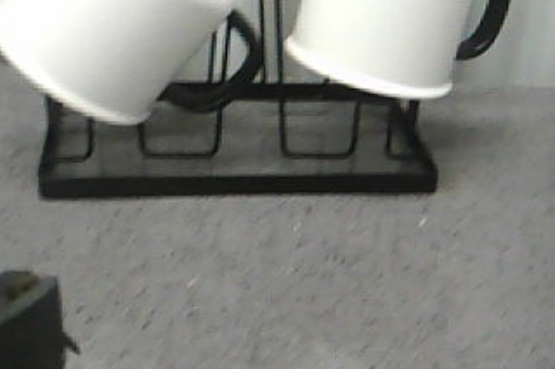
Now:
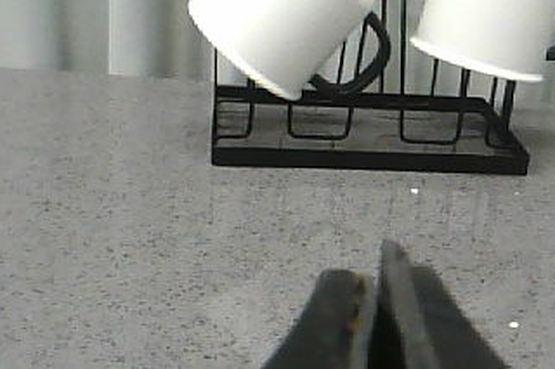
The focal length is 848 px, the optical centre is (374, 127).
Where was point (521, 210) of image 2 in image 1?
[424, 250]
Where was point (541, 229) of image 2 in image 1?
[448, 278]
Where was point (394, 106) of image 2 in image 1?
[280, 97]
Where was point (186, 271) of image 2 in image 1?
out of view
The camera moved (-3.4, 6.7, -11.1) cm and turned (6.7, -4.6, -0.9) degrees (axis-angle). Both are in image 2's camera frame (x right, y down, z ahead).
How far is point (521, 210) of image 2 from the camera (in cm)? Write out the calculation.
Same point in image 1: (424, 250)
Lens distortion: small
Without the rotation = (424, 250) rotated by (-6.7, 4.6, 0.9) degrees = (492, 356)
Disparity in y = 356 - 210 = 146 px
Pixels from centre = 356 - 127 = 229 px
Depth = (focal length * move down - pixels from centre * move ahead) / disparity = (848 * 6.7 - 229 * (-11.1)) / 146 = (5681.6 - (-2541.9)) / 146 = 8223.5 / 146 = 56.3 cm
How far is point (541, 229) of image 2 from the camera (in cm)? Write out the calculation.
Same point in image 1: (448, 278)
Lens distortion: small
Without the rotation = (448, 278) rotated by (-6.7, 4.6, 0.9) degrees = (517, 387)
Disparity in y = 387 - 229 = 158 px
Pixels from centre = 387 - 127 = 260 px
Depth = (focal length * move down - pixels from centre * move ahead) / disparity = (848 * 6.7 - 260 * (-11.1)) / 158 = (5681.6 - (-2886)) / 158 = 8567.6 / 158 = 54.2 cm
